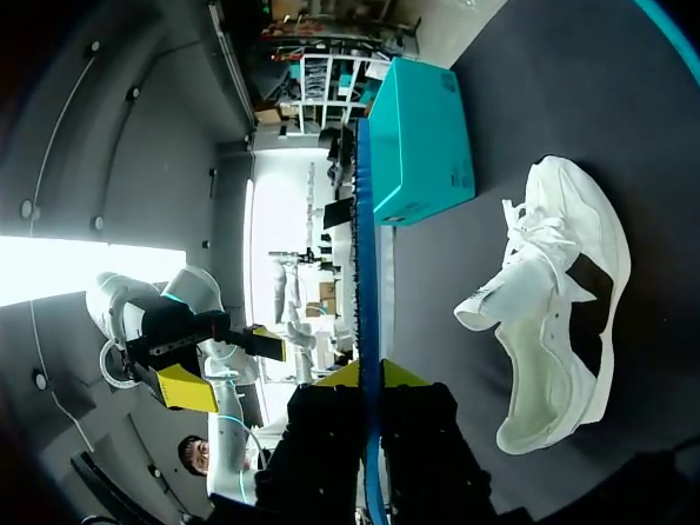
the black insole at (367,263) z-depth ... 7.2 centimeters.
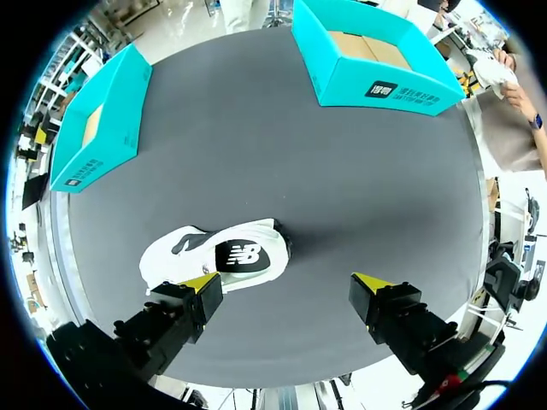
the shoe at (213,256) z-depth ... 22.0 centimeters.
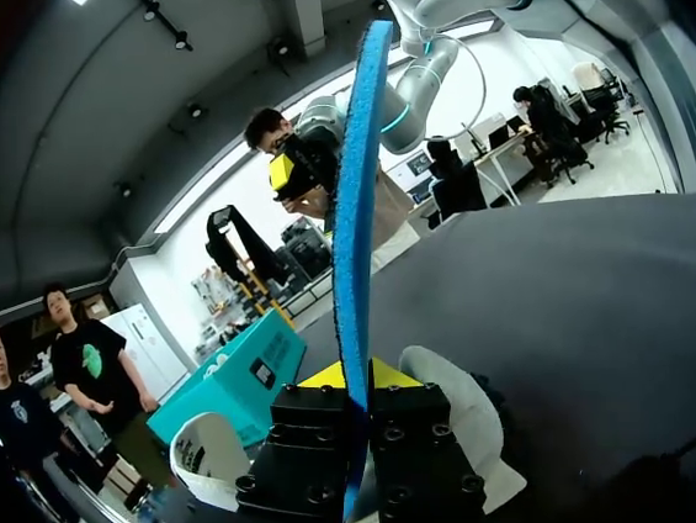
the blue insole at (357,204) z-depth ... 6.9 centimeters.
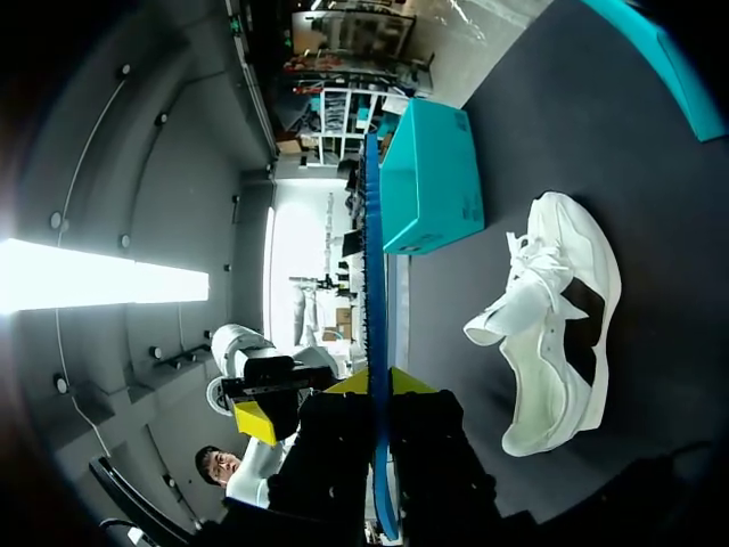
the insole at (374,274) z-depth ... 7.1 centimeters.
